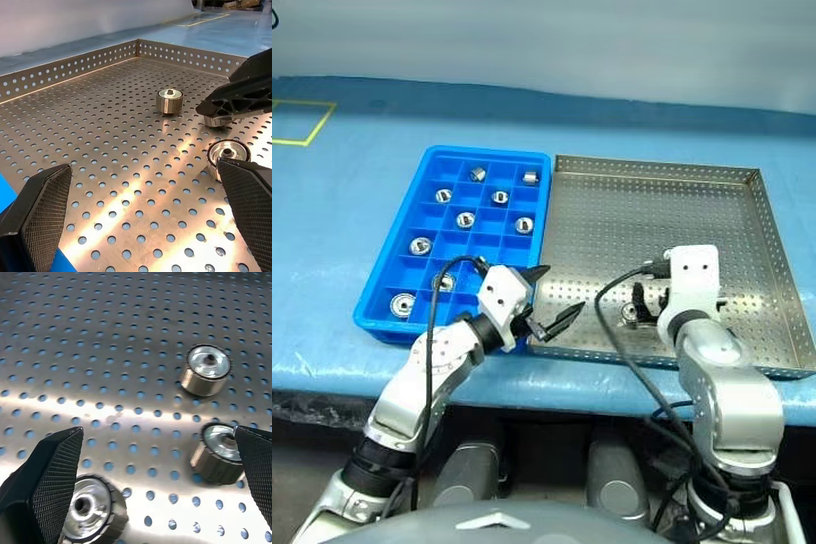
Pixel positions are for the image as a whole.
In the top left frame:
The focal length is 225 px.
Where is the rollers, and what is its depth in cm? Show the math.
Location: (170, 101)
Endpoints: (155, 102), (181, 102)
Size in pixels = 181 − 155 = 26 px
True size ≈ 3.4 cm
Distance from the camera = focal length × true size ÷ size in pixels = 225 × 3.4 ÷ 26 = 29.4 cm
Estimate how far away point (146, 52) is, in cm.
50.5
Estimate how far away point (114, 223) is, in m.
0.169
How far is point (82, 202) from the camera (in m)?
0.187
